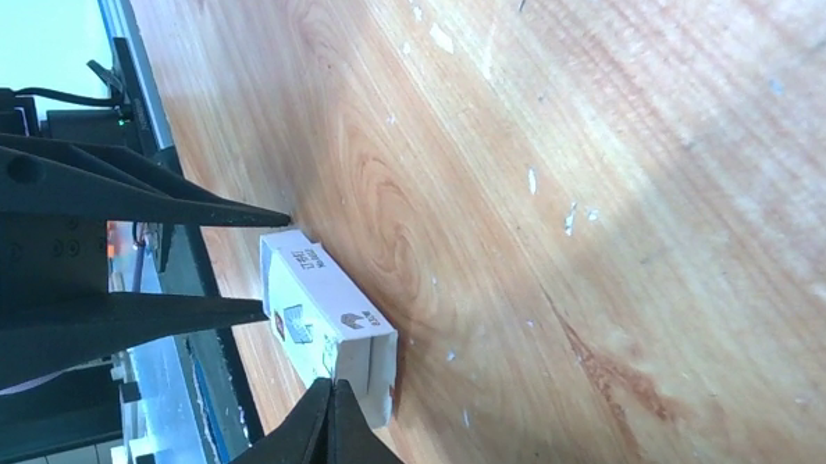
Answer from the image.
Q1. How close are the fingertips to the white cardboard box at (334,334), distance-wise in metres? Tell me briefly.
A1. Around 0.015 metres, I'd say.

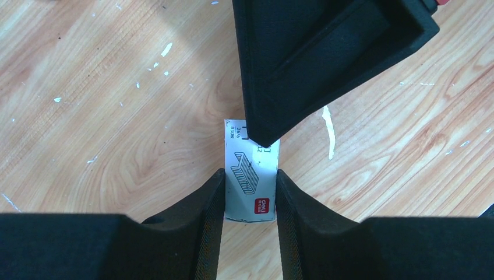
Q2. How close are the fingertips to the white cardboard box at (251,160), distance-wise in metres? Tell me briefly.
A2. Around 0.016 metres, I'd say.

